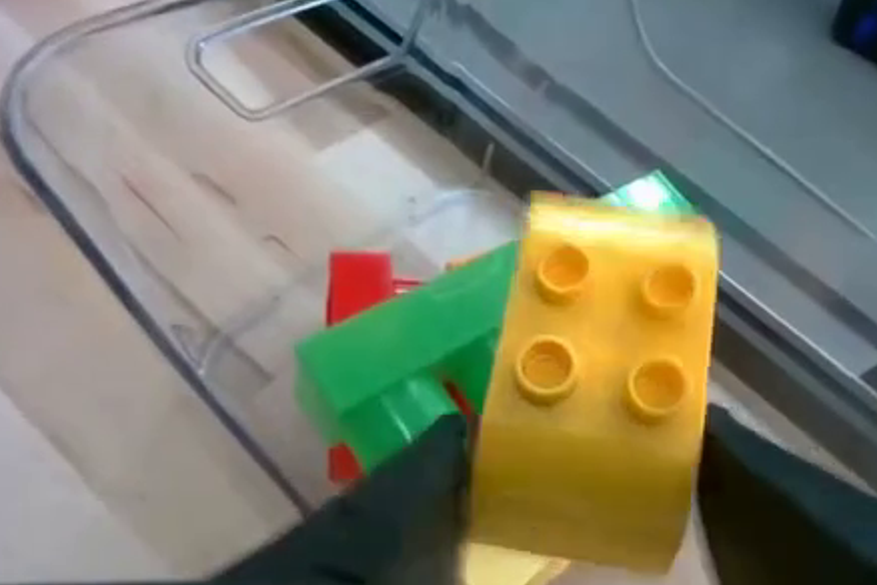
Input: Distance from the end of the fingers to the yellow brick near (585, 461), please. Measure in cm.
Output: 1.4 centimeters
